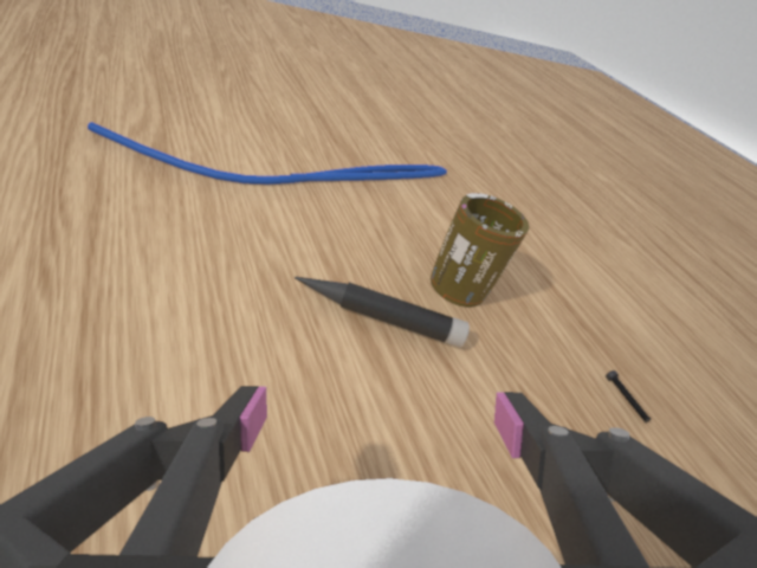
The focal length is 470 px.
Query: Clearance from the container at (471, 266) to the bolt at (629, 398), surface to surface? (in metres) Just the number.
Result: 0.09
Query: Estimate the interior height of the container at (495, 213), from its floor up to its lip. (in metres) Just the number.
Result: 0.06
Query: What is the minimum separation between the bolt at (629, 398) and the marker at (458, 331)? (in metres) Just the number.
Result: 0.10
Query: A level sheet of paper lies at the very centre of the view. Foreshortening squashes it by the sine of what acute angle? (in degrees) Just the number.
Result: 39
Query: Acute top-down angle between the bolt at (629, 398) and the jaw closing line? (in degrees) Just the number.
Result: 69
